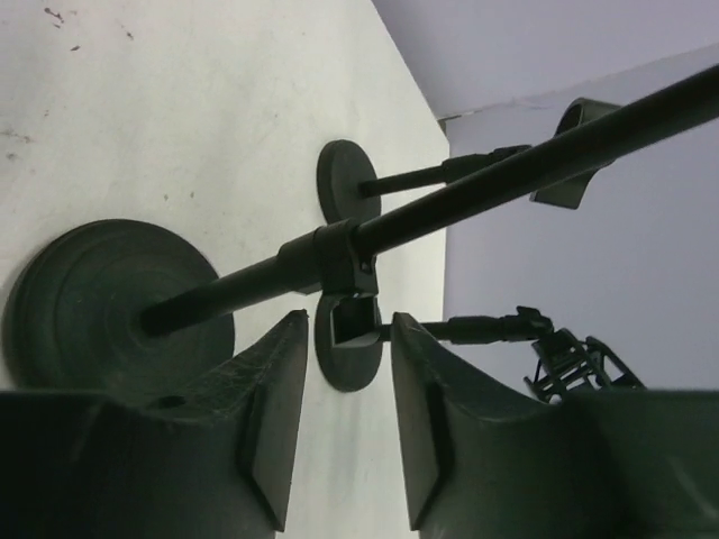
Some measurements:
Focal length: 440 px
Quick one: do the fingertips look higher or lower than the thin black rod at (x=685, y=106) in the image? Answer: Lower.
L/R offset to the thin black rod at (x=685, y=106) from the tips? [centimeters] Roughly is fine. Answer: Right by 8 centimeters.
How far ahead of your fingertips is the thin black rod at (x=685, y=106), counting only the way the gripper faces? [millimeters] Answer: 9 millimeters.
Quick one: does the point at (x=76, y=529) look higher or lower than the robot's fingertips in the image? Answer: Lower.
